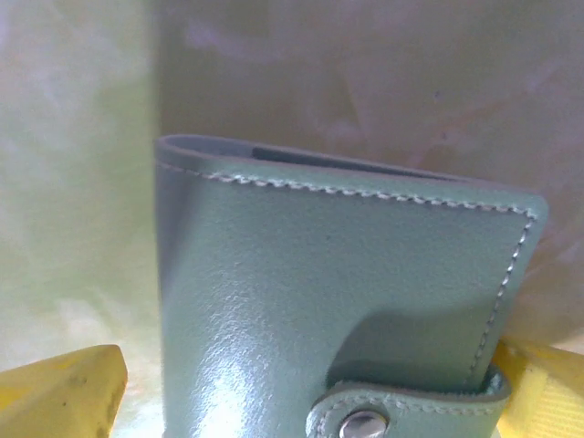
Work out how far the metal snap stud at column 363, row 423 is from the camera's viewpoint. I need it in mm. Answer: Around 70 mm
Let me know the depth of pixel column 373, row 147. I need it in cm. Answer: Around 7.7 cm
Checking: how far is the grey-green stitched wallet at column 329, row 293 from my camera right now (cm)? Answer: Around 6.7 cm
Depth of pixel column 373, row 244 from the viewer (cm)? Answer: Around 6.4 cm
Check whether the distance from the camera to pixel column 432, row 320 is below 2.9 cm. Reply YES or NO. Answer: NO
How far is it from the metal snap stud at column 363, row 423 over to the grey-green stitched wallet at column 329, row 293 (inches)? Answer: Around 1.1 in
